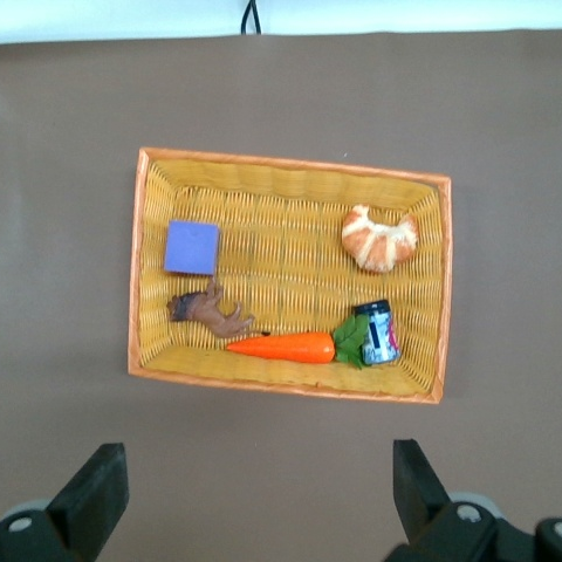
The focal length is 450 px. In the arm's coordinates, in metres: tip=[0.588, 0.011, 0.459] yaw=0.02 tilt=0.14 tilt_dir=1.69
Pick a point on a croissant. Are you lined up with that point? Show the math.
Croissant: pixel (378, 246)
Where the gripper would land: (286, 335)
Offset right in the image ~ 0.120 m
Offset up in the image ~ 0.114 m
Image right, in the arm's axes = (cos(yaw), sin(yaw)) = (cos(0.02), sin(0.02)) = (1.000, 0.020)
Image up, in the arm's axes = (-sin(yaw), cos(yaw)) = (-0.020, 1.000)
Move = offset right * image right + offset up * image up = 0.120 * (1.000, 0.020) + 0.114 * (-0.020, 1.000) = (0.118, 0.116) m
Target = tip + move = (0.588, 0.011) + (0.118, 0.116) = (0.706, 0.127) m
Distance to move = sqrt(0.118**2 + 0.116**2) = 0.165 m
Lined up (within 0.02 m)? 0.165 >= 0.02, so no
